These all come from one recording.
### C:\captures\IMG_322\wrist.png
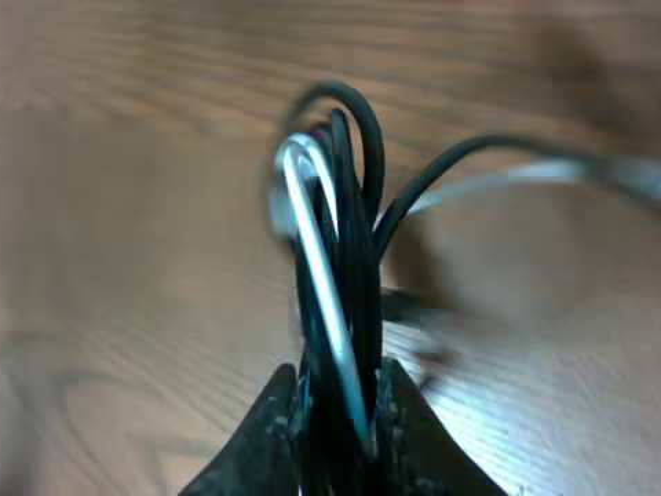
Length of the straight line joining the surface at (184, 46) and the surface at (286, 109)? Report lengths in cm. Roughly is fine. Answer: 11 cm
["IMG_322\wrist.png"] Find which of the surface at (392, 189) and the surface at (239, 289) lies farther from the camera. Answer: the surface at (239, 289)
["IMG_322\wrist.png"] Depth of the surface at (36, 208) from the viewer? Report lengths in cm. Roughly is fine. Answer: 38 cm
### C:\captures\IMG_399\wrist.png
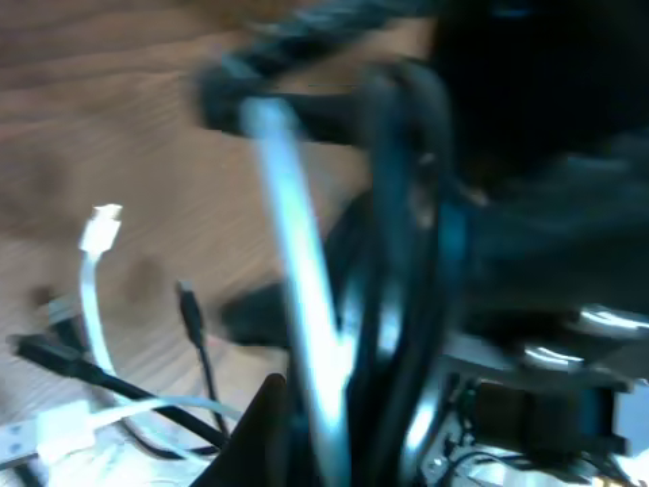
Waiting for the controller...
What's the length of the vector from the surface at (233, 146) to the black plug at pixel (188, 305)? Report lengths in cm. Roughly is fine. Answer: 13 cm
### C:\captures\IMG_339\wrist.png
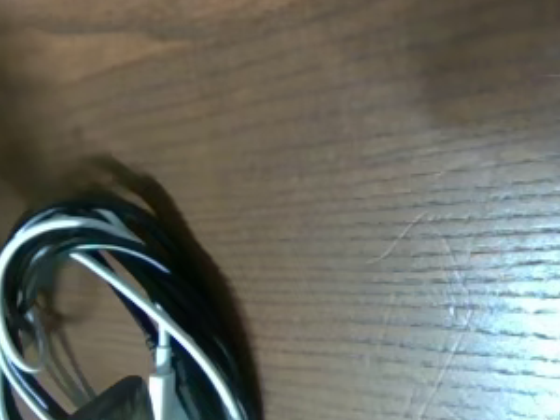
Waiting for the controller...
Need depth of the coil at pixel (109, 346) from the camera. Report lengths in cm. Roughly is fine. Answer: 24 cm
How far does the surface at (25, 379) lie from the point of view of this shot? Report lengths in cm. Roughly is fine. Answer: 26 cm
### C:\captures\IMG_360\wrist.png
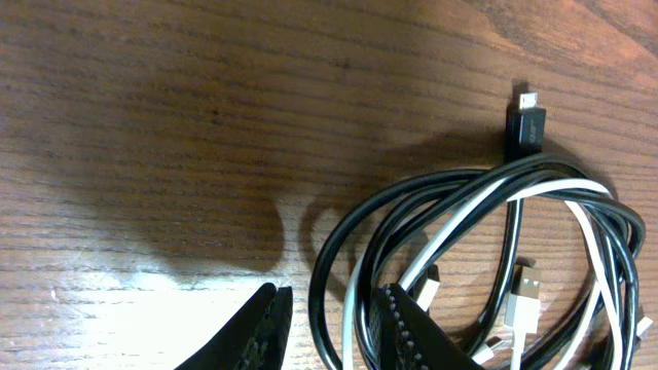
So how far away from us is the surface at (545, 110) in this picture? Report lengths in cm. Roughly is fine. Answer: 11 cm
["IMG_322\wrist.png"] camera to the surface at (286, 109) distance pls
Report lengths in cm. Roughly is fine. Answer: 27 cm
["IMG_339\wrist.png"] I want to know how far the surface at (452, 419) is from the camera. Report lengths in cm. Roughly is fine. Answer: 15 cm
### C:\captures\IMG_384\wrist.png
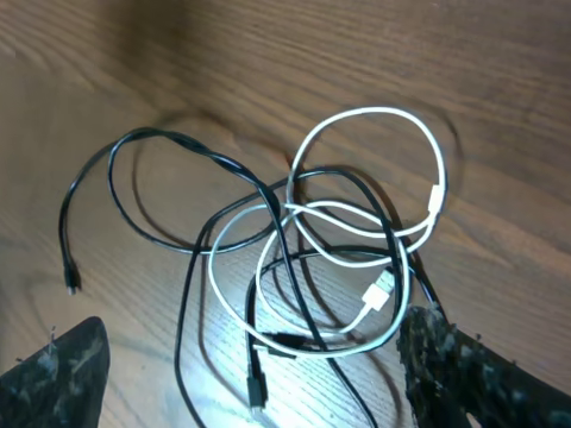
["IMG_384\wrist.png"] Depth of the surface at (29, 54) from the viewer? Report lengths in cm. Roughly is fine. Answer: 39 cm
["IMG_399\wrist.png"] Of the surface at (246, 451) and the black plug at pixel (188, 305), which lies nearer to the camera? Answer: the surface at (246, 451)
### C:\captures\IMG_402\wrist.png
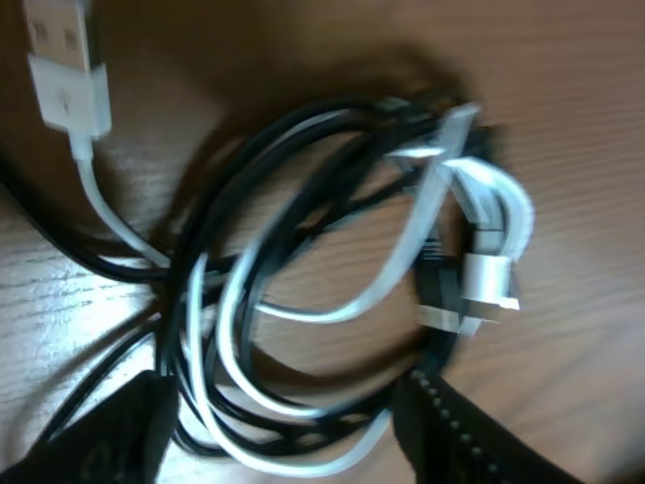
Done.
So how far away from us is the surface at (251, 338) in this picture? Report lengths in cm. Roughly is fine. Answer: 13 cm
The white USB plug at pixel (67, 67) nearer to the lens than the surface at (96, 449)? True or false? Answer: false
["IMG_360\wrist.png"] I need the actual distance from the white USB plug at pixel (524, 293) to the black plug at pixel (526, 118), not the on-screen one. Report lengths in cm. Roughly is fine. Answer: 7 cm
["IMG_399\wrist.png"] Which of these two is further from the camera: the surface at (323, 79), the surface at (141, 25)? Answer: the surface at (323, 79)
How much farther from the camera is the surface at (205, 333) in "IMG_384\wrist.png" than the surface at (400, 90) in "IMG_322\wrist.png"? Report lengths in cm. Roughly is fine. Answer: 8 cm
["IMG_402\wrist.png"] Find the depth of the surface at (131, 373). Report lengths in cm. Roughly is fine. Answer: 13 cm
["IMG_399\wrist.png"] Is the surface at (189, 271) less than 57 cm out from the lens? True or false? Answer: true
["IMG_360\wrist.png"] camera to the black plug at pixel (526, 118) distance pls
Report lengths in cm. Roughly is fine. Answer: 11 cm
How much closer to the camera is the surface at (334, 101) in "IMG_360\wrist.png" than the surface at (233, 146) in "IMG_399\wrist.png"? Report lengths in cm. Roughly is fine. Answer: 24 cm
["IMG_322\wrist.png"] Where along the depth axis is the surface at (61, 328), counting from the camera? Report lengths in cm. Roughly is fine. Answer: 35 cm
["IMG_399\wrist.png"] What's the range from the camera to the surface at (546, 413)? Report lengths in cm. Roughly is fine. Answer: 39 cm
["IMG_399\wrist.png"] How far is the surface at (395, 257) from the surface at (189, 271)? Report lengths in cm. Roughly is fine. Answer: 26 cm
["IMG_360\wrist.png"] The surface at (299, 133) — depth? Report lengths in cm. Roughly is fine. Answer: 10 cm
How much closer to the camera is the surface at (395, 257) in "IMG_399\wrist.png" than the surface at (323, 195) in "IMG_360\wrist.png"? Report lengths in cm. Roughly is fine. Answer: 4 cm
